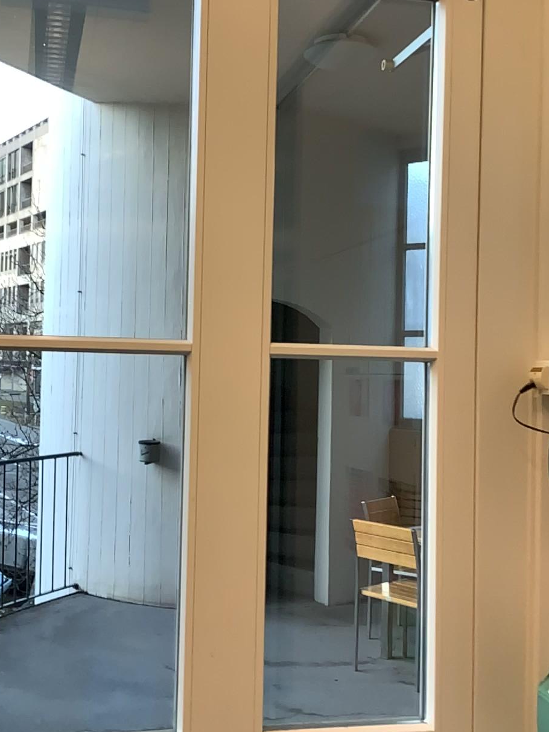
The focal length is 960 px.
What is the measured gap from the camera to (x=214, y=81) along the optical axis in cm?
193

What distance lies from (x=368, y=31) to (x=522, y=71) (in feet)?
4.52

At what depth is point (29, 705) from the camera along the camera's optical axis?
3.94 m

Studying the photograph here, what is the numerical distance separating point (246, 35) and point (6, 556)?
2.56 meters

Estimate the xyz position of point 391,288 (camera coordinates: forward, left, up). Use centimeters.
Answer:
(316, -38, 25)

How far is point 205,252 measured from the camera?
1.95 meters

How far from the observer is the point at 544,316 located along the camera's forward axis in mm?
2038

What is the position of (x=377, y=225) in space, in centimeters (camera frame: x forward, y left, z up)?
(321, -34, 47)

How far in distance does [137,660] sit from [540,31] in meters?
3.24

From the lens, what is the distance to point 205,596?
190 cm

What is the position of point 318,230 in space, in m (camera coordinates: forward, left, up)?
(3.98, -0.18, 0.56)

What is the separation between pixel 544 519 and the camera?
2.04m

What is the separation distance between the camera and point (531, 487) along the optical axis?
2.06 meters

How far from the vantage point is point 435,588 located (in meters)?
2.04

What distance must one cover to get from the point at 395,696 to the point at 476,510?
1.30 meters

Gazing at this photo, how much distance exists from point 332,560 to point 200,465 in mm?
1998

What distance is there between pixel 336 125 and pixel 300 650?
6.93ft

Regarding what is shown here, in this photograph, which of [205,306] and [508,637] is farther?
[508,637]

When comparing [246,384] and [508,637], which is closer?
[246,384]

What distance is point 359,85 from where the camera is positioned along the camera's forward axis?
3402 mm
